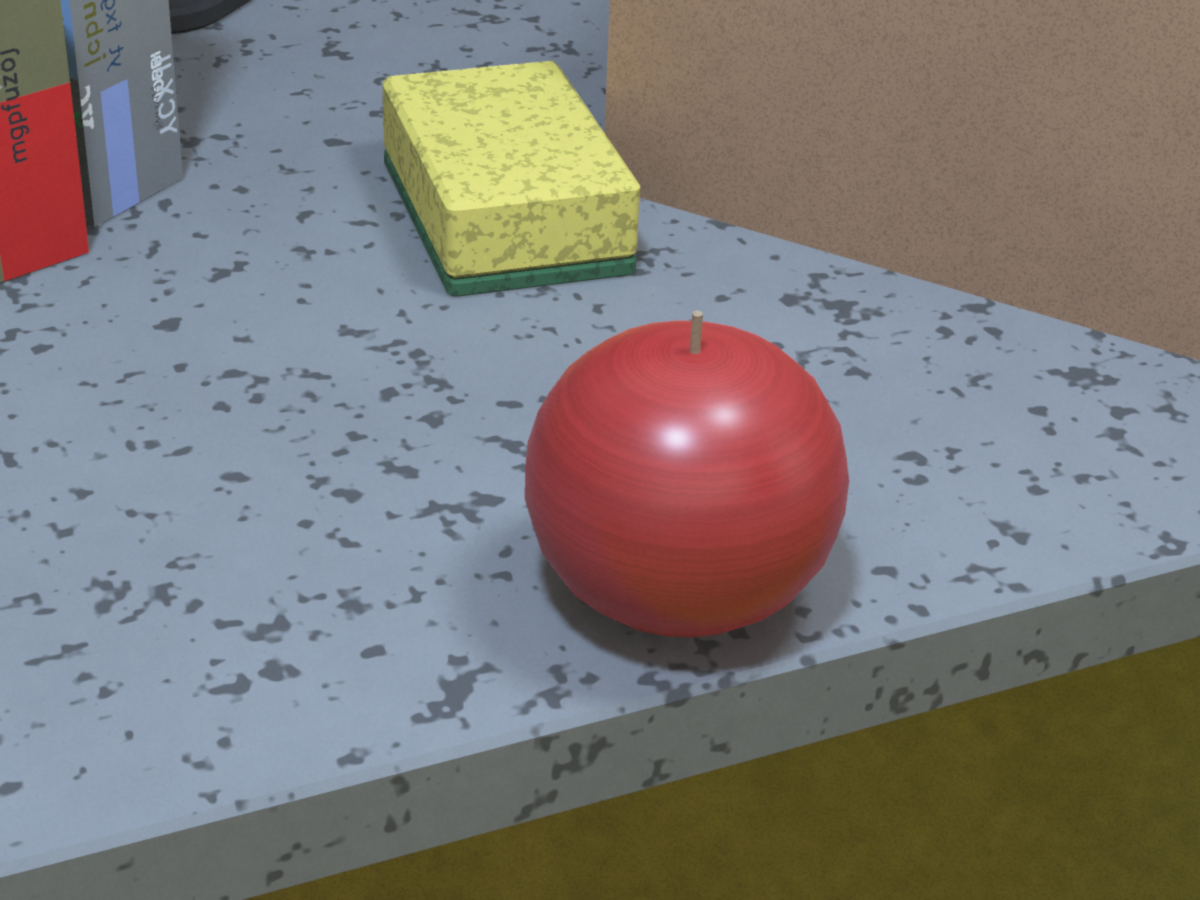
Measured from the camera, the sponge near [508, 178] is 25.7 in away.
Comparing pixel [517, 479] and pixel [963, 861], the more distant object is pixel [963, 861].
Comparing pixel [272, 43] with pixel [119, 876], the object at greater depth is pixel [272, 43].
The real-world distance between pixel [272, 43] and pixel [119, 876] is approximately 16.3 in.
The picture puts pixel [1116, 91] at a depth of 24.2 in.
